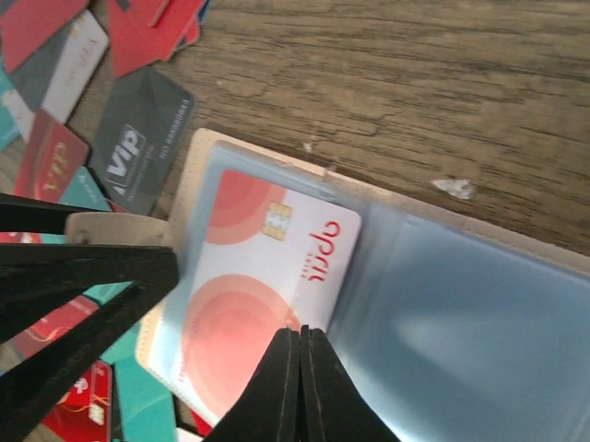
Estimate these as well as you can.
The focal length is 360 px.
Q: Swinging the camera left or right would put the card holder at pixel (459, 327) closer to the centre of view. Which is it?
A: Right
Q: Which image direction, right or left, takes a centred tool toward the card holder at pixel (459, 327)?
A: Right
